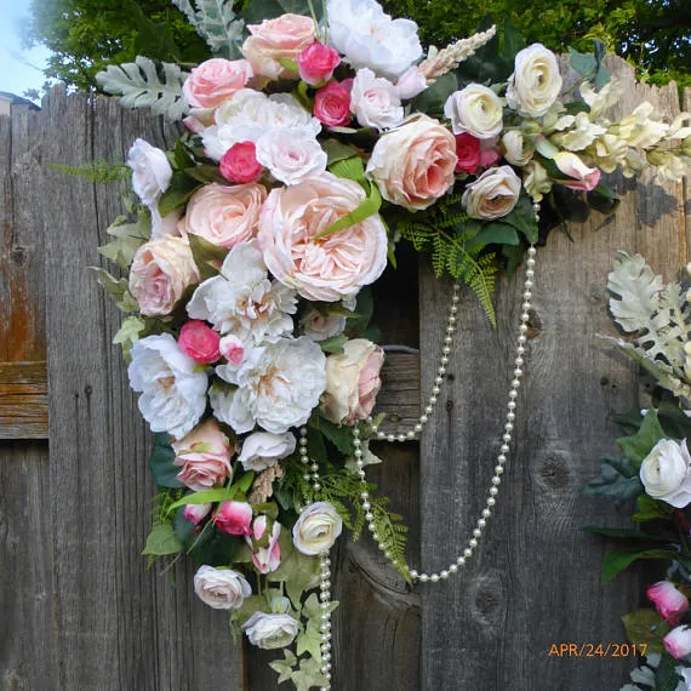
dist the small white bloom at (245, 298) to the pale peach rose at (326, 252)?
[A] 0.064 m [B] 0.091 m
[B] 0.091 m

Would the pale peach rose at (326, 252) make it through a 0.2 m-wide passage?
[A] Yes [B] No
[A] Yes

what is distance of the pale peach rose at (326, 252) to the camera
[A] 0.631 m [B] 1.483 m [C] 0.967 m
[C] 0.967 m

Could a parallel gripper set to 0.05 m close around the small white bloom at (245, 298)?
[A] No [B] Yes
[A] No

